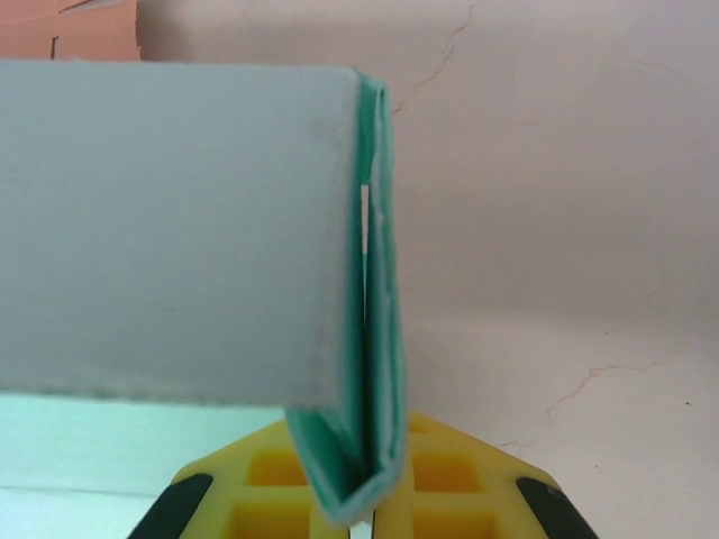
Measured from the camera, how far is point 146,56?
27.0 centimetres

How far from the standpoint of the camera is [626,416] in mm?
198

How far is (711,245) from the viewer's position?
0.679 ft

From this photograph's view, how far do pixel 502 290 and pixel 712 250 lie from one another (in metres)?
0.10

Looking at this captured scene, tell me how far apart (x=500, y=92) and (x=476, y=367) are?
0.14 meters

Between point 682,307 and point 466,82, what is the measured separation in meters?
0.15

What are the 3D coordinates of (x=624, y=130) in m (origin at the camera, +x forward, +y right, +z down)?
(0.222, 0.136, -0.071)

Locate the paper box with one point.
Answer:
(170, 225)

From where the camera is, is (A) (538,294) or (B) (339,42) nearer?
(A) (538,294)

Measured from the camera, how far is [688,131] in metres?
0.22

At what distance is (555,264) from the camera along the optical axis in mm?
215

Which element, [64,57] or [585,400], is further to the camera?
[64,57]

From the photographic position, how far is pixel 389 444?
0.07m

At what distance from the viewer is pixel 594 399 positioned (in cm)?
20.1

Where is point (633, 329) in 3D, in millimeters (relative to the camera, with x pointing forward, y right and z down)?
(205, 129, 28)

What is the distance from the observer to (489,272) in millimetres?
219

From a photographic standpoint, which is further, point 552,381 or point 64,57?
point 64,57

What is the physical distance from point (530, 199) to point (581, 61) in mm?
82
